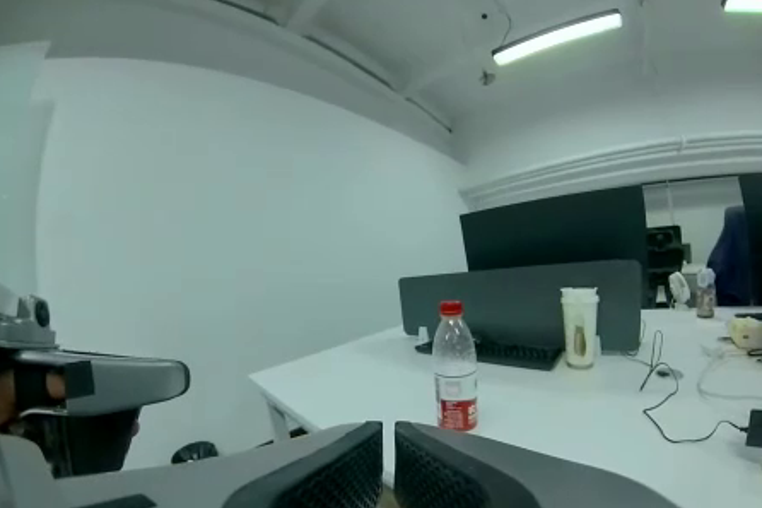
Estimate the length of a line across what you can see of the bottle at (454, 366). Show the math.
True span: about 6.1 cm
Endpoints: (433, 366), (475, 366)
Span in the image = 475 - 433 = 42 px
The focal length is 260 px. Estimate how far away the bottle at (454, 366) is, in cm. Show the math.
Depth = focal length * true span / span in the image = 260 * 6.1 / 42 = 37.8 cm
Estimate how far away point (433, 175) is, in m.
2.876
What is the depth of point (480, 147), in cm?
333.5
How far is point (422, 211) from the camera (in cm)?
266.3
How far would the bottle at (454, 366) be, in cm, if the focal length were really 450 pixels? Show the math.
Depth = focal length * true span / span in the image = 450 * 6.1 / 42 = 65.4 cm
